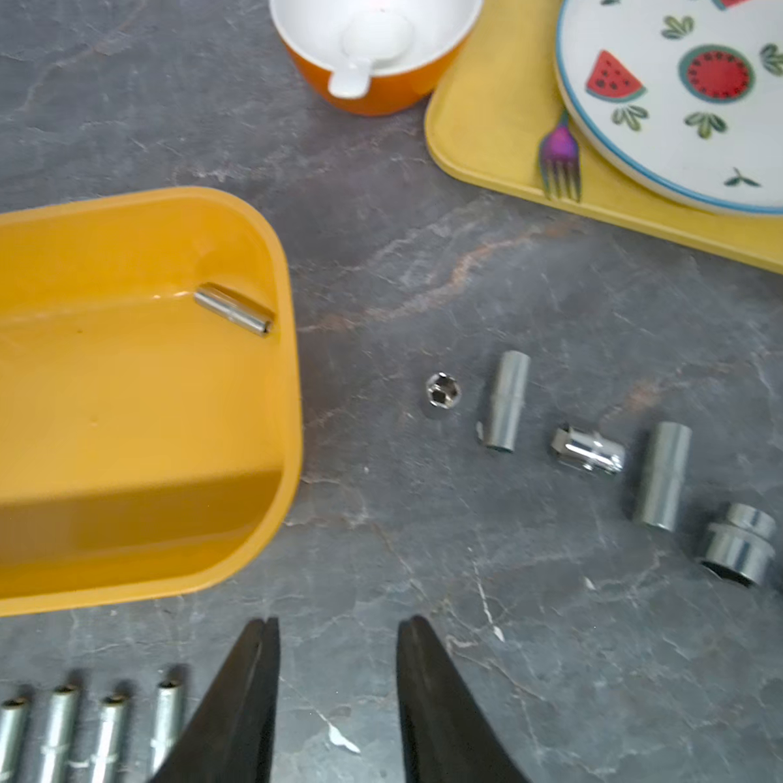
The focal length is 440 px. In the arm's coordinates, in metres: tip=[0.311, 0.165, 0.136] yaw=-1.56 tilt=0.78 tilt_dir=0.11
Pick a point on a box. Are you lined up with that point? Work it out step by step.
Box: pixel (101, 418)
Spot straight below the gripper: (363, 587)
Error right in the picture ≈ -0.143 m
Error up in the picture ≈ 0.080 m
Picture right, in the arm's axes = (cos(yaw), sin(yaw)) = (cos(-1.56), sin(-1.56)) = (0.011, -1.000)
Picture up, in the arm's axes = (-sin(yaw), cos(yaw)) = (1.000, 0.011)
Move = error right * picture right + error up * picture up = -0.143 * (0.011, -1.000) + 0.080 * (1.000, 0.011) = (0.078, 0.144) m
Target = tip + move = (0.311, 0.165) + (0.078, 0.144) = (0.389, 0.309) m
Distance to move = sqrt(0.078^2 + 0.144^2) = 0.164 m
Lined up (within 0.02 m)? 0.164 >= 0.02, so no
